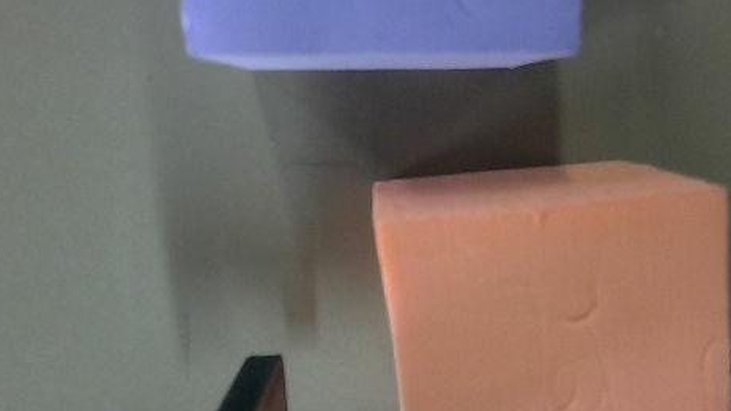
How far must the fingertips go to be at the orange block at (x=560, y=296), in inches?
1.7 in away.
